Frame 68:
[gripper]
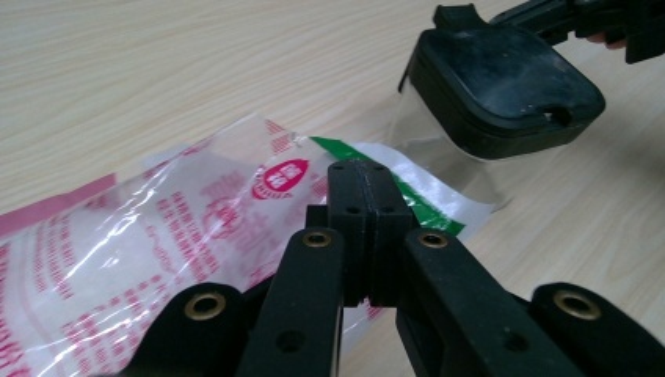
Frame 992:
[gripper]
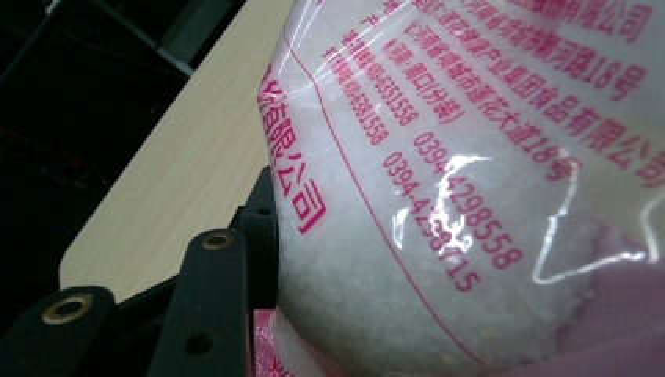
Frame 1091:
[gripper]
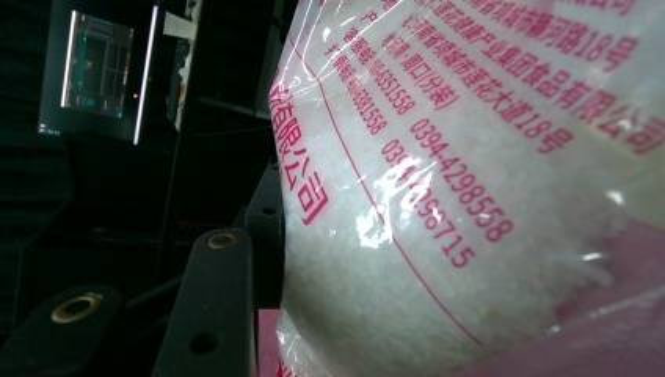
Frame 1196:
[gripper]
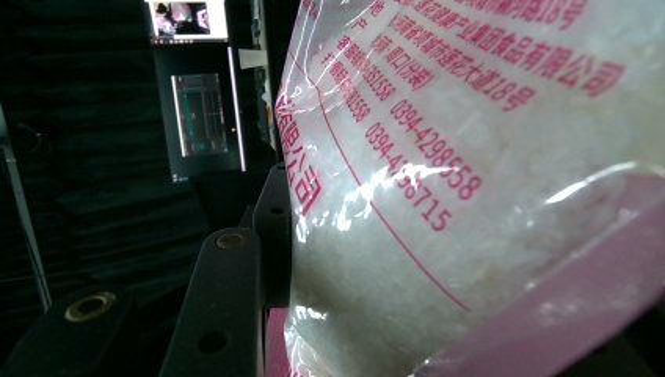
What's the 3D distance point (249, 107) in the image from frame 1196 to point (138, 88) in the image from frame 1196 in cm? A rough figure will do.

102 cm

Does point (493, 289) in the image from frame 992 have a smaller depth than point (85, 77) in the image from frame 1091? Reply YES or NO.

YES

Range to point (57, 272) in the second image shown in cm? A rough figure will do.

119 cm

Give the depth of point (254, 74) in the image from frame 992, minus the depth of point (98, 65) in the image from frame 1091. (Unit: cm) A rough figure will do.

-121 cm

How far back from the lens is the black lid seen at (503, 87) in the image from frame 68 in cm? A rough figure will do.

15 cm

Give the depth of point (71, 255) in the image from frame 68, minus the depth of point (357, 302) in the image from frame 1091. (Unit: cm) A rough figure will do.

5 cm

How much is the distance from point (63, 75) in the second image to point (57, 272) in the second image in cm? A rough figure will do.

76 cm

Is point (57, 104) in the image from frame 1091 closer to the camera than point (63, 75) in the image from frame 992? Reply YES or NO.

NO

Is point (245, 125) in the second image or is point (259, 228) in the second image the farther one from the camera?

point (245, 125) in the second image

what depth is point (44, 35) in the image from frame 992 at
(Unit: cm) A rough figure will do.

108 cm

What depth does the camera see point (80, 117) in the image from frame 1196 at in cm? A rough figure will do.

229 cm

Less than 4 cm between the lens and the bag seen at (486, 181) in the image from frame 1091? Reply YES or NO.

NO

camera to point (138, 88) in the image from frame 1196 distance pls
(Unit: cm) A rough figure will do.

229 cm

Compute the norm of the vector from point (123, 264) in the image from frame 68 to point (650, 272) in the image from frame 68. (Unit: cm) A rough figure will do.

28 cm

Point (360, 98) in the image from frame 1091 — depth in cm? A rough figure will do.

8 cm

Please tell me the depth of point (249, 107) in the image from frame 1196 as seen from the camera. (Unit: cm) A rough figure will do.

183 cm

